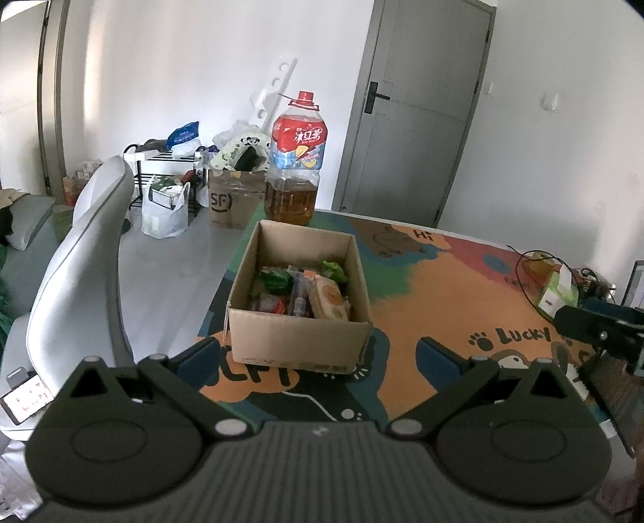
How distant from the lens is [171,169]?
6.672 ft

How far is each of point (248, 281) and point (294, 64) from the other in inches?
71.47

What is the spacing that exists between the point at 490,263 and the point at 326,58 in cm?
168.7

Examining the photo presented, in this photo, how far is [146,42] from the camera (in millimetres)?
1430

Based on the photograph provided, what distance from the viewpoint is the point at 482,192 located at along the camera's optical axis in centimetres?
167.7

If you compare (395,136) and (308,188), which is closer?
(308,188)

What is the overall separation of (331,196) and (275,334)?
199.1cm

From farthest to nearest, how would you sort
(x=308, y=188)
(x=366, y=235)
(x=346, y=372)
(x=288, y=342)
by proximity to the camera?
(x=366, y=235) → (x=308, y=188) → (x=346, y=372) → (x=288, y=342)

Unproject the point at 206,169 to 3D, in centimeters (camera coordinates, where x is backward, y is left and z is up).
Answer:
(-197.2, 81.4, 71.2)

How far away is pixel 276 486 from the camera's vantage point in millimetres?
42

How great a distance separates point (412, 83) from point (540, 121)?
93.7 centimetres

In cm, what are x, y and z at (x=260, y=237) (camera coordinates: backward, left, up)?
(-47.3, 9.4, 4.9)

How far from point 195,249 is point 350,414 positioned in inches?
66.19

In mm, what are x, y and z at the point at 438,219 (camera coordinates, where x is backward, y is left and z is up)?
(-2289, -973, 399)

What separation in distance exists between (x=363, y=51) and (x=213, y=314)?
1938 millimetres

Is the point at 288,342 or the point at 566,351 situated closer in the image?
the point at 288,342

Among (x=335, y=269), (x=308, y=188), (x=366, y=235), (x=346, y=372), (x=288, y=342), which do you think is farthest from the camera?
(x=366, y=235)

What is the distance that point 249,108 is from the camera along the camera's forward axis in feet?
5.935

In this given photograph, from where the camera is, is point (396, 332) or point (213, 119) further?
point (213, 119)

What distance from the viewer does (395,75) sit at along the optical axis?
166.3 centimetres

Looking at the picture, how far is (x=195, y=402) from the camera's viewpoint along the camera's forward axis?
0.220 ft

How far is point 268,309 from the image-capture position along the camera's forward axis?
40.5 centimetres

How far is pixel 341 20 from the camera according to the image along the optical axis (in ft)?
4.736
